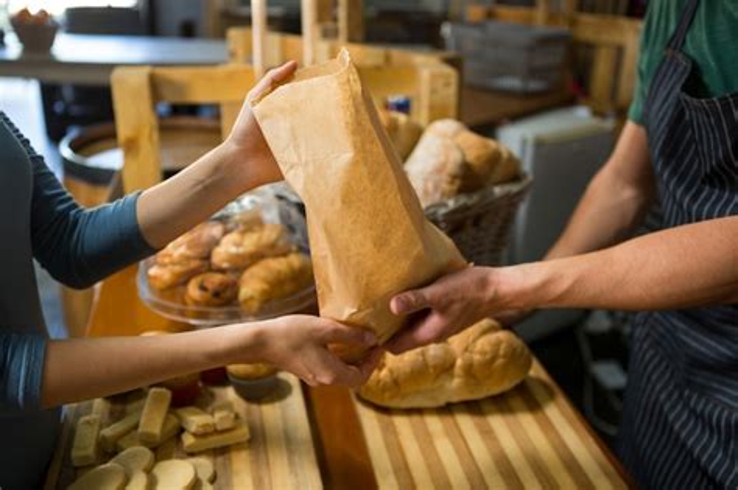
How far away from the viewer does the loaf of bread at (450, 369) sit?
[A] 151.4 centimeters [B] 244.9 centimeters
[A]
